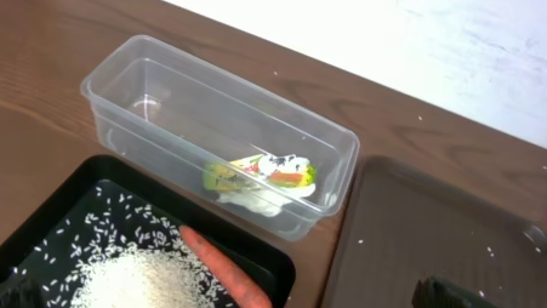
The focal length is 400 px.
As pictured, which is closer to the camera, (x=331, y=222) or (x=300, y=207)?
(x=300, y=207)

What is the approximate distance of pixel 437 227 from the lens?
56.5 centimetres

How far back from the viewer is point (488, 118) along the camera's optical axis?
2.405 ft

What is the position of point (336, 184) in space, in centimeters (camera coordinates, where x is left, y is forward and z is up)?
(-7.1, 46.3, -3.6)

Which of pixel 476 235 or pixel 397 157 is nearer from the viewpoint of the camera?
pixel 476 235

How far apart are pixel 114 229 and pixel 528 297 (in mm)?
526

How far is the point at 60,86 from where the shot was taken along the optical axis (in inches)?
21.00

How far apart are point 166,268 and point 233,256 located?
7.7 centimetres

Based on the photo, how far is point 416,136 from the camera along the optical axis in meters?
0.675

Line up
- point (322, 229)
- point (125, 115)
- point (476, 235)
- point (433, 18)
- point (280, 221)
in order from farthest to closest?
point (433, 18) → point (476, 235) → point (322, 229) → point (280, 221) → point (125, 115)

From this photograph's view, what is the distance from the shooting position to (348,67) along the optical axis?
0.727 meters

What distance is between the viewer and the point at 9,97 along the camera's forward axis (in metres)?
0.498

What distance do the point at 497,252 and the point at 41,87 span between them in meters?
0.672

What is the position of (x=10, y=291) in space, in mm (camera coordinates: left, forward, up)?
(55, 76, -29)

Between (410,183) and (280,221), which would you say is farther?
(410,183)

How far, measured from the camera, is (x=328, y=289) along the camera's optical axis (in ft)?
1.517

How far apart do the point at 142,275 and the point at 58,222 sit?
4.45 inches

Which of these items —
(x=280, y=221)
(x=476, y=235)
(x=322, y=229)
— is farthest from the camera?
(x=476, y=235)

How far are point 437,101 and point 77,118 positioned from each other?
1.967 ft

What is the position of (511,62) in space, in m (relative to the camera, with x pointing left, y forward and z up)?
(-0.367, 0.653, 0.142)

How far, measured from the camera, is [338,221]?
0.526 m

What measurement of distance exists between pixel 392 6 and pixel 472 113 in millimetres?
250

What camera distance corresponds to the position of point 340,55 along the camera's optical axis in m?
0.713
